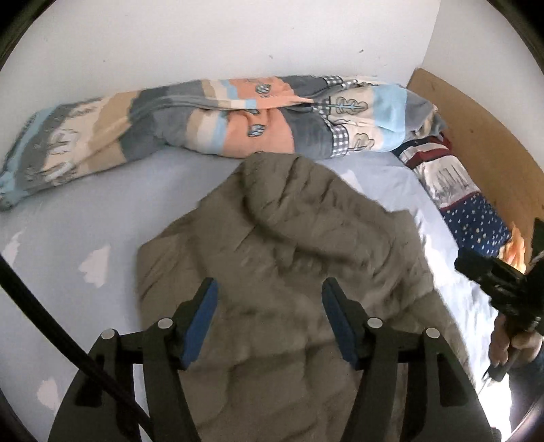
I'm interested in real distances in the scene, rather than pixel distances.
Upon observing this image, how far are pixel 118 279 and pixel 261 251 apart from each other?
0.804ft

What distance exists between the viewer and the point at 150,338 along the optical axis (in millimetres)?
61

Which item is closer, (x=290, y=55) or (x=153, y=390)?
(x=153, y=390)

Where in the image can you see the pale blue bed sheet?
(85, 211)

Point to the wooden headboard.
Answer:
(483, 136)

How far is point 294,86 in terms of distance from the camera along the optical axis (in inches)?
21.77

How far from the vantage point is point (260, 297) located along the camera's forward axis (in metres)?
0.225

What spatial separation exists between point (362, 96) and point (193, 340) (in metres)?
0.746

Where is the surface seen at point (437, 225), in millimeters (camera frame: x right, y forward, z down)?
(497, 475, -9)

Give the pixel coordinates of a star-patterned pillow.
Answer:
(459,201)

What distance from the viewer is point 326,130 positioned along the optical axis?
0.507 meters

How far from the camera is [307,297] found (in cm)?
22.9

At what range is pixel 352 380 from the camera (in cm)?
19.8

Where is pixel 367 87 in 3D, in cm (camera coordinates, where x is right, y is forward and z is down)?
(32.9, 53.1, -47.7)

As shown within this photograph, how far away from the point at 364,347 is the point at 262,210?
0.622ft

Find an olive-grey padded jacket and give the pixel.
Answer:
(282,245)

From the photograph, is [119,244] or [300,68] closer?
[119,244]

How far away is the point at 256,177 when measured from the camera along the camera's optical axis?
261mm

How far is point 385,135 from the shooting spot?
540mm

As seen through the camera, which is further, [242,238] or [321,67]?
[321,67]

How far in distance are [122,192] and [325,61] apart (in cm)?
97.9

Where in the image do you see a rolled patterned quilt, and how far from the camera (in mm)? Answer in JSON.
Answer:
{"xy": [204, 116], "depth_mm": 437}
